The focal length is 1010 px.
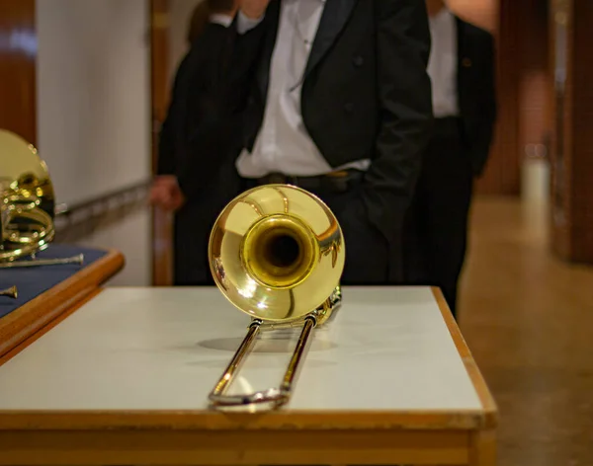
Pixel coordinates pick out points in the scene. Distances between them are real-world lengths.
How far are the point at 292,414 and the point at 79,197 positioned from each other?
368 cm

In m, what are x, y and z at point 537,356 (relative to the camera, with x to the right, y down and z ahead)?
(1.15, 0.59, 4.80)

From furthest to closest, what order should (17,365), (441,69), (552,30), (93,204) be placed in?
(552,30), (93,204), (441,69), (17,365)

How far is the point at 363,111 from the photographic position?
3.05m

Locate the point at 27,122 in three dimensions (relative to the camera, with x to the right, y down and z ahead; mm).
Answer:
(-1053, -431, 3943)

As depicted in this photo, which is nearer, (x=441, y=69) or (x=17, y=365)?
(x=17, y=365)

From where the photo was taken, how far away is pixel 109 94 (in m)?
5.70

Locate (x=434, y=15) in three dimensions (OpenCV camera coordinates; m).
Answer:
(0.59, -0.93, 4.32)

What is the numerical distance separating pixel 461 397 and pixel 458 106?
2925 millimetres

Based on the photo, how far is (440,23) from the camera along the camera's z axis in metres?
4.38

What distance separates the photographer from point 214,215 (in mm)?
3445

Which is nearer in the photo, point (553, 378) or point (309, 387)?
point (309, 387)

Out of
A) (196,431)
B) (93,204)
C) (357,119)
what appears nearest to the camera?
(196,431)

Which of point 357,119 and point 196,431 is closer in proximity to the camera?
point 196,431

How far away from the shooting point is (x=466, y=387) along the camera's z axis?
1641 millimetres

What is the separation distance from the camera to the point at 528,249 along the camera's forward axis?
8.72 m

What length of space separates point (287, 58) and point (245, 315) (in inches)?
43.4

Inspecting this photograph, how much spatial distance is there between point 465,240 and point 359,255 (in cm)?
126

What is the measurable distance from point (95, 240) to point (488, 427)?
4.16m

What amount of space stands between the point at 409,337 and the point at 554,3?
6.96m

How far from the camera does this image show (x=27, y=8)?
155 inches

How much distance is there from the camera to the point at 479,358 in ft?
15.6

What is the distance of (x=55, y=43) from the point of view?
15.0 feet
